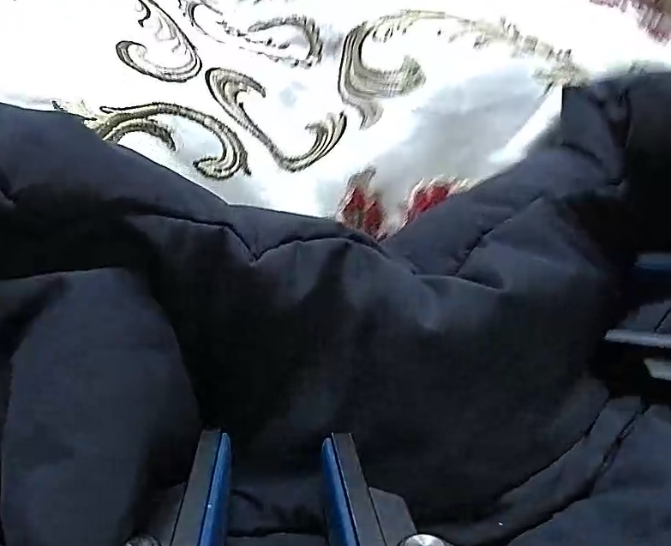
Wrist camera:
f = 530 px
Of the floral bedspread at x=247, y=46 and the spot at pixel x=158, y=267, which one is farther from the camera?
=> floral bedspread at x=247, y=46
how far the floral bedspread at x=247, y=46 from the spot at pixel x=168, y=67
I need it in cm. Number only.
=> 6.2
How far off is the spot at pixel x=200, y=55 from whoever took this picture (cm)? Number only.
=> 21.2
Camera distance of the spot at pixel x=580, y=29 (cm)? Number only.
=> 23.4
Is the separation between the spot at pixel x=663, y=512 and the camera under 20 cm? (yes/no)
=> yes
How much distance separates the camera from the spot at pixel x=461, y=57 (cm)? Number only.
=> 22.1
